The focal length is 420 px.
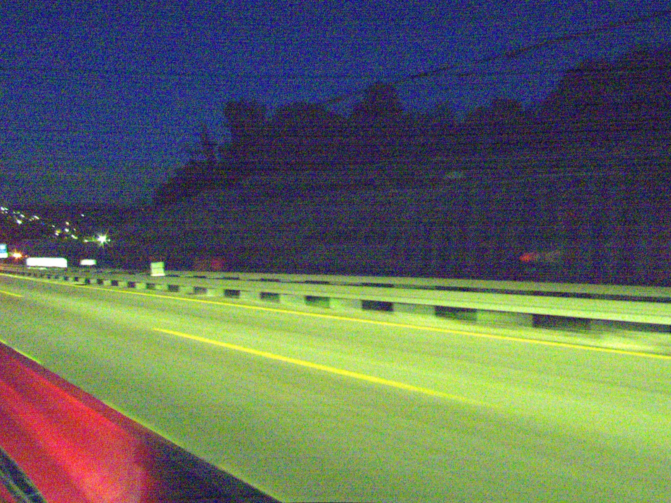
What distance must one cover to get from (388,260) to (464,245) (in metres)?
11.4

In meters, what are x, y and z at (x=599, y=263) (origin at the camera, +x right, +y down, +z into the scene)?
(27.89, 1.26, 44.59)

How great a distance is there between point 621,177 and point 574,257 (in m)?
9.23

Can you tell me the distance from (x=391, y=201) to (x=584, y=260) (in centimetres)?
2632

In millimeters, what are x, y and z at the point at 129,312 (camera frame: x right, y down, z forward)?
(-5757, 1647, 11647)

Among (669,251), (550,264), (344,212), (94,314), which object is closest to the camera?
(94,314)

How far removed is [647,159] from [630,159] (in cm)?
175

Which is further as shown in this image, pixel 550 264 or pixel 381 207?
pixel 381 207

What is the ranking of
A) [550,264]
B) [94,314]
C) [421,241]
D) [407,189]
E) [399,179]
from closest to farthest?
1. [94,314]
2. [550,264]
3. [421,241]
4. [407,189]
5. [399,179]

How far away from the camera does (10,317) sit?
10.8m

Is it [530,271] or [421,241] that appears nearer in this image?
[530,271]

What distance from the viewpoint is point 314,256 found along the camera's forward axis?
232 feet

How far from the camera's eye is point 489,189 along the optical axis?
2091 inches

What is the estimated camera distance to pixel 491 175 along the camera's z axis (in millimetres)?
68421

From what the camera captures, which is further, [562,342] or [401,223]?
[401,223]

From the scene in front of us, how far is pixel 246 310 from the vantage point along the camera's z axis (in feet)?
38.2

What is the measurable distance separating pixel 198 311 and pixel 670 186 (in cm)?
4875

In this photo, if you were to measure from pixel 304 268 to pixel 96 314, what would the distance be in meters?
60.8

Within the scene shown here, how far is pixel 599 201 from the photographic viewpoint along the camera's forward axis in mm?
45342

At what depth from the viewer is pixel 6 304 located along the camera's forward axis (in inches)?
549

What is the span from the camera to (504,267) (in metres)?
50.7

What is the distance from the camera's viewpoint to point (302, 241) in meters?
73.3

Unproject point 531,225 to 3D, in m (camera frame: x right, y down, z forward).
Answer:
(22.80, -2.92, 48.77)
